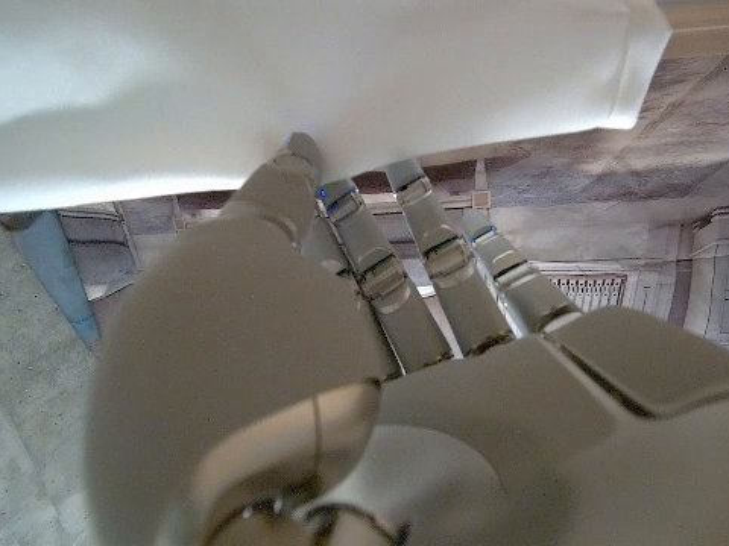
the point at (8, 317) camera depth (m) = 0.76
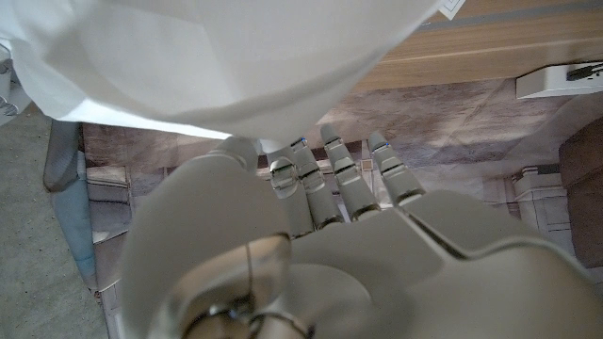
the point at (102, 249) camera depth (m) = 0.72
